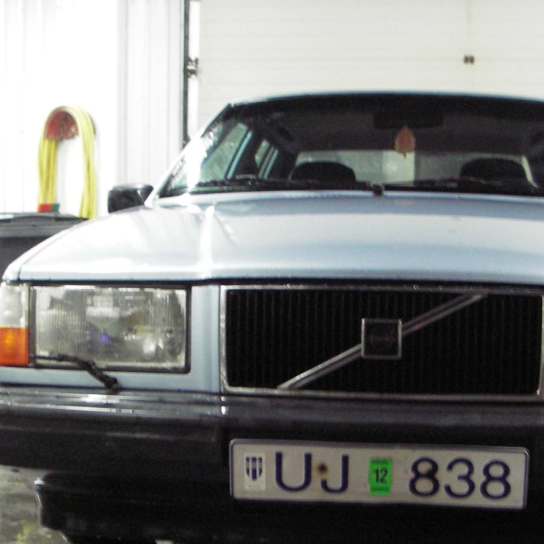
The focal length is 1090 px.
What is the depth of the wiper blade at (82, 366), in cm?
203.5
